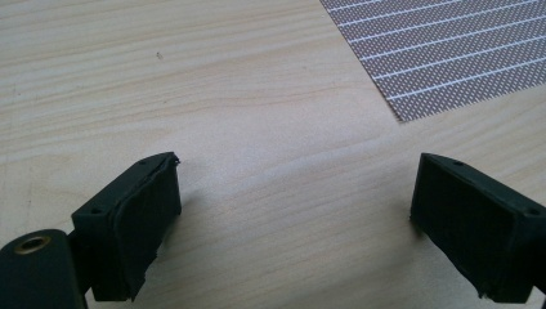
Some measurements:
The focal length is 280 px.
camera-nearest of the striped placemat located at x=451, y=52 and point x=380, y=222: Point x=380, y=222.
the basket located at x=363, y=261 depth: Not visible.
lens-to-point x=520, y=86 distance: 126 mm.
